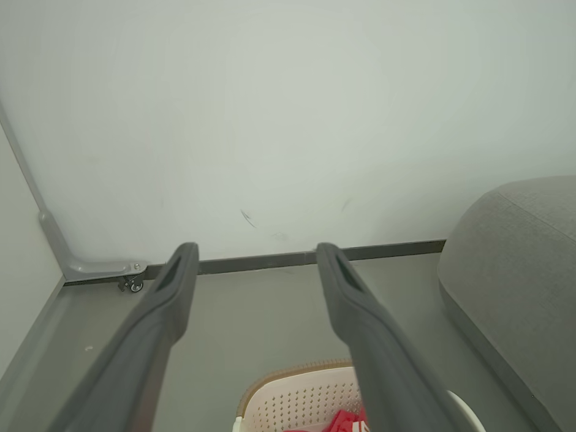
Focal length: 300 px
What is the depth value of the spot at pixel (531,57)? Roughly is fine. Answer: 681 mm
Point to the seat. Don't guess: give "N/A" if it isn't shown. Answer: (557,266)
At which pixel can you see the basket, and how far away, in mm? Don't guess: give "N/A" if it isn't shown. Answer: (300,390), 446 mm
